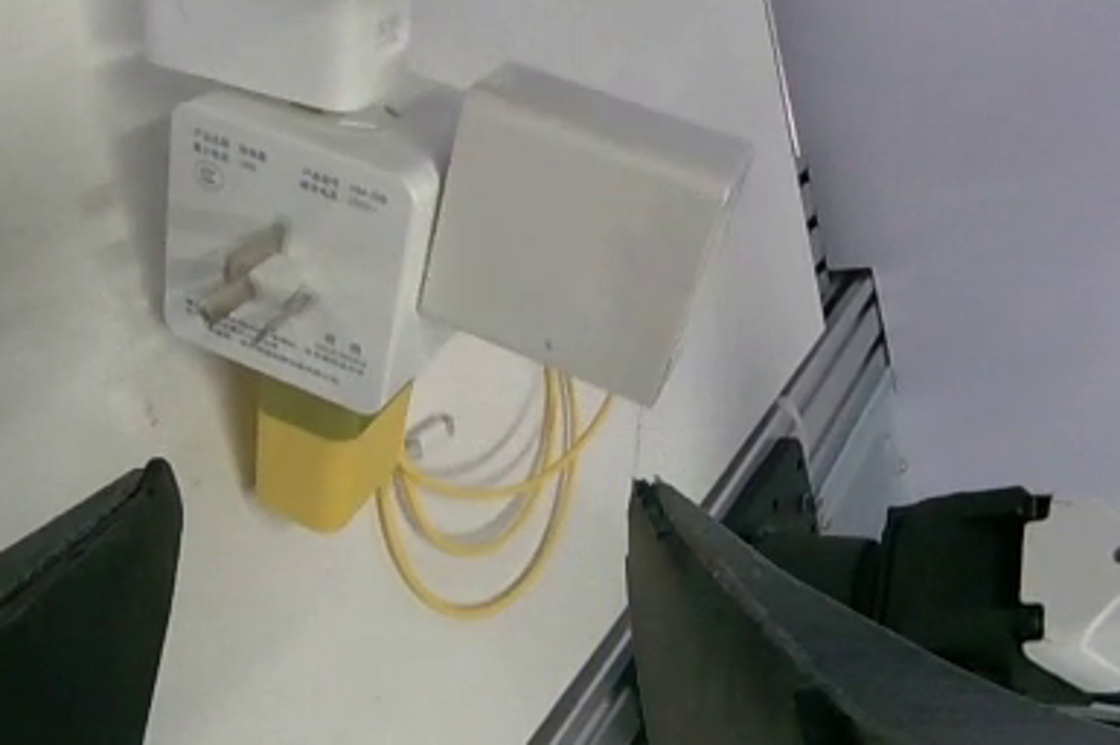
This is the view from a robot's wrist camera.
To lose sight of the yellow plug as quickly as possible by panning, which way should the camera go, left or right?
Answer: right
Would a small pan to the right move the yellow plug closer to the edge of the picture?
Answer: yes
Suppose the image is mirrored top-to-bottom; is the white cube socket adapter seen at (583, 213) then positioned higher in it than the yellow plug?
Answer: no
